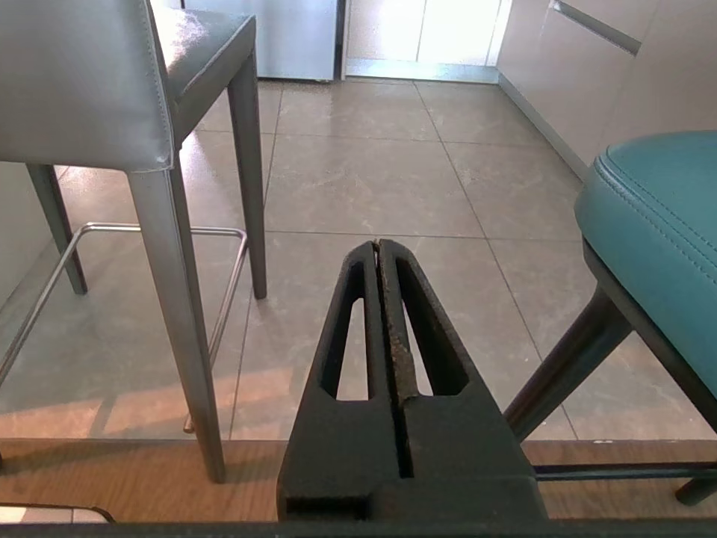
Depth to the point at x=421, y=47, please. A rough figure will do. 217 centimeters from the camera.
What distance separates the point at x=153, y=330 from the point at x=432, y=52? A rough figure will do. Around 183 centimeters.
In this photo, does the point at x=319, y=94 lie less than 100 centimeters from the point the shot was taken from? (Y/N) N
